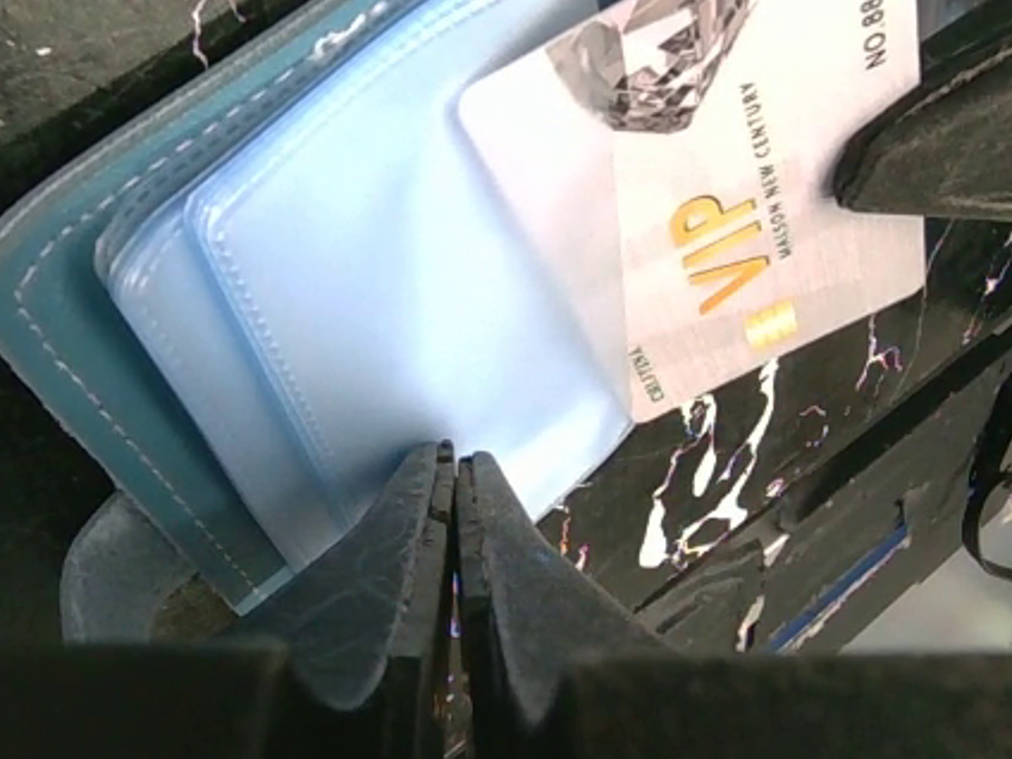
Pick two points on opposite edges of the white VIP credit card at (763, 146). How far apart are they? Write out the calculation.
Physical size ~ 5.3 cm
Opposite edges: (545, 258), (917, 68)
Size in the image = sqrt((917 - 545)**2 + (258 - 68)**2) = 418 px
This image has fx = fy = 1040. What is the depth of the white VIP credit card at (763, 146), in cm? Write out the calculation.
Depth = focal length * physical size / size in the image = 1040 * 5.3 / 418 = 13.2 cm
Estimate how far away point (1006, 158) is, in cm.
13.8
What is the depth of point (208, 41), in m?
0.099
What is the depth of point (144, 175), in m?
0.096
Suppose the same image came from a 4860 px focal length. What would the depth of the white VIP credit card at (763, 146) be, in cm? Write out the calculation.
Depth = focal length * physical size / size in the image = 4860 * 5.3 / 418 = 61.6 cm
